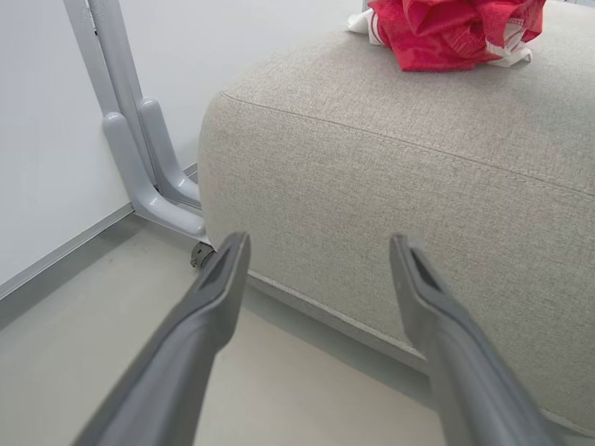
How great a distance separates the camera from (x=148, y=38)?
0.543 m

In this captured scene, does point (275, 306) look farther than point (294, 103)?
Yes

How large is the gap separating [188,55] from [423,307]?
0.657 metres

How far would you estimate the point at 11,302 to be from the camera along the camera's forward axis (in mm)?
534

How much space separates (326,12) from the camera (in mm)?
951

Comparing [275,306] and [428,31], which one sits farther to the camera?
[275,306]

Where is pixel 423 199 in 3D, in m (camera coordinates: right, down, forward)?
(0.099, -0.018, 0.272)

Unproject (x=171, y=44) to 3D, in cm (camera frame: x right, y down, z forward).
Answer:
(-20.6, -29.5, 58.1)

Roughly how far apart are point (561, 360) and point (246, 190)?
12.34 inches

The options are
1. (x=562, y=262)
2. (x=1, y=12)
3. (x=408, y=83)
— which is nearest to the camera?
(x=562, y=262)

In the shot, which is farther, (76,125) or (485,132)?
(76,125)

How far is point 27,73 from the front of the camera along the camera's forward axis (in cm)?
42.2

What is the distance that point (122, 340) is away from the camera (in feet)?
1.606

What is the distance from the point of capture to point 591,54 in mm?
361

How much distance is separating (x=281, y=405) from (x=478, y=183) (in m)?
0.339

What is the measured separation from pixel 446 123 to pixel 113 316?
51.0 cm

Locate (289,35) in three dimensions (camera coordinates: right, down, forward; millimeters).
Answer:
(-18, -453, 845)

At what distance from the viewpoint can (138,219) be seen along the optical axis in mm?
694

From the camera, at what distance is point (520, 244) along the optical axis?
0.807 ft

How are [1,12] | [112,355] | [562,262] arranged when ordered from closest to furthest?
[562,262] → [1,12] → [112,355]

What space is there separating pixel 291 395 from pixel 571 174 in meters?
0.375

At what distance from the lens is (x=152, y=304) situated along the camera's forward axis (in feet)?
1.769

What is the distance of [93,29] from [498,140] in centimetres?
51.7
